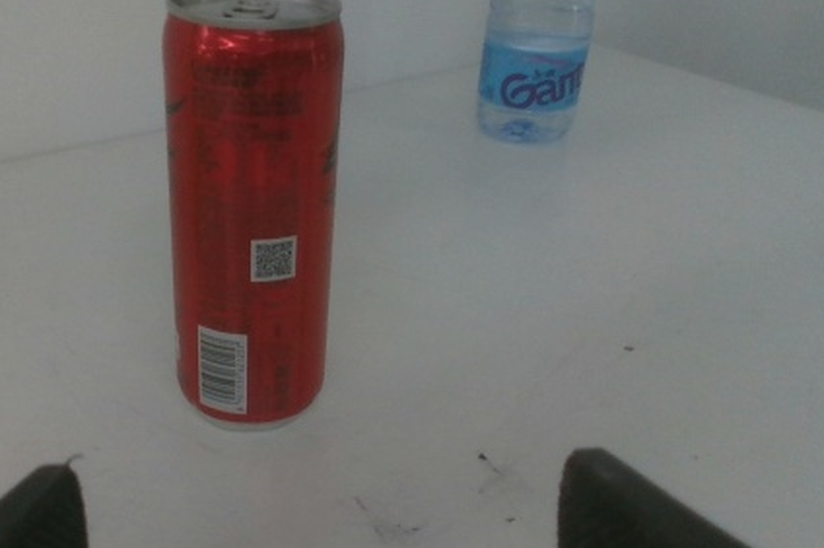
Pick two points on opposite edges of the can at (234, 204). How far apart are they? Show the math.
Real size: about 5.5 cm
Opposite edges: (170, 204), (333, 204)
Apparent size = 333 - 170 = 163 px
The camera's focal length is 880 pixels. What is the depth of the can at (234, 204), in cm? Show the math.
Depth = focal length * real size / apparent size = 880 * 5.5 / 163 = 29.7 cm
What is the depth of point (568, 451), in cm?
32.5
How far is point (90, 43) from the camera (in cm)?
54.5
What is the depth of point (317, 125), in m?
0.272
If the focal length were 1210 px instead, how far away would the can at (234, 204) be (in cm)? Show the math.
Depth = focal length * real size / apparent size = 1210 * 5.5 / 163 = 40.8 cm
